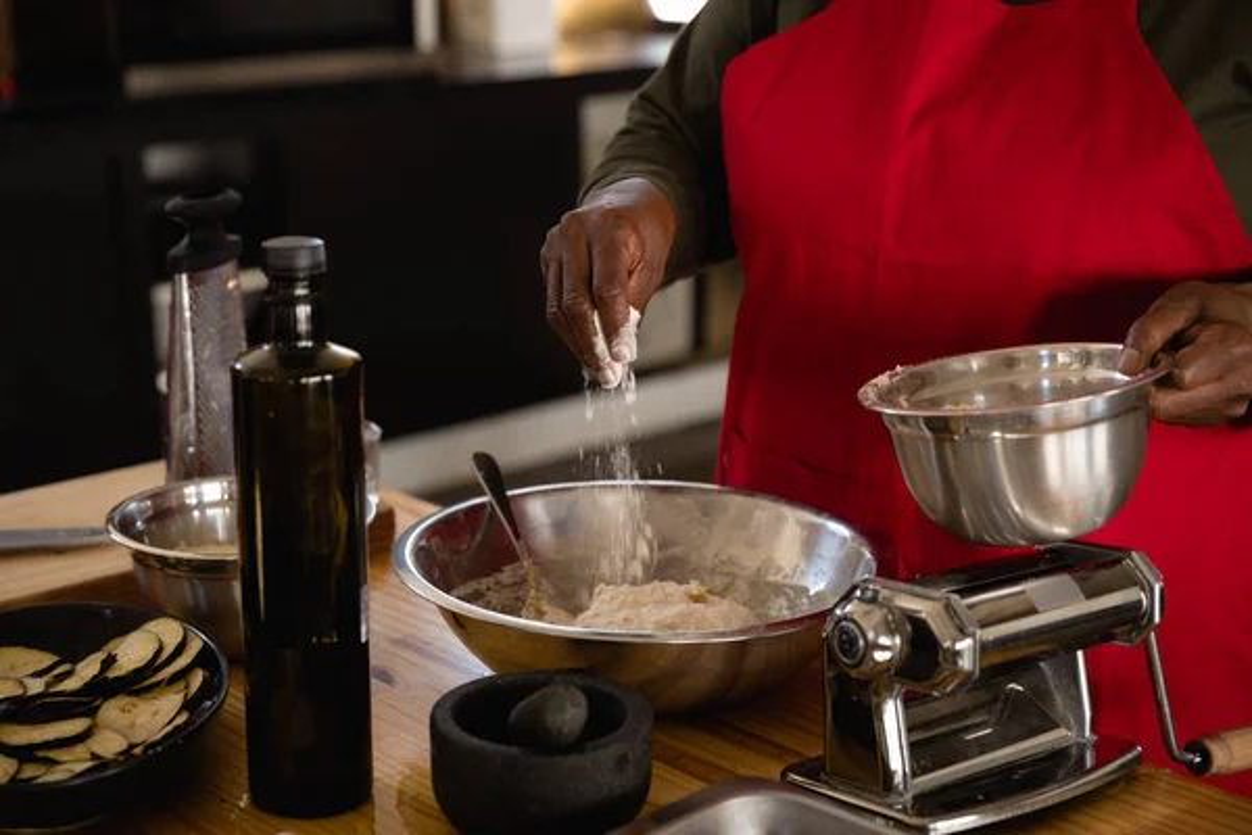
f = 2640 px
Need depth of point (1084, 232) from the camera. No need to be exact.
about 1.7 metres
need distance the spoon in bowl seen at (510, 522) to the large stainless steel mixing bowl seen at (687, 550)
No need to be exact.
about 0.1 metres
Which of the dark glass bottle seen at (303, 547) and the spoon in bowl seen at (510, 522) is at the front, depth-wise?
the dark glass bottle
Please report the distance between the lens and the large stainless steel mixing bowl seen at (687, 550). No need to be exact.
about 1.7 metres
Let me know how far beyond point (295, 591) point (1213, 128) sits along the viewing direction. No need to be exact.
about 0.3 metres
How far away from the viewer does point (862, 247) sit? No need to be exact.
about 1.9 metres
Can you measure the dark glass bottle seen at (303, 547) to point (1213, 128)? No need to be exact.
about 0.7 metres
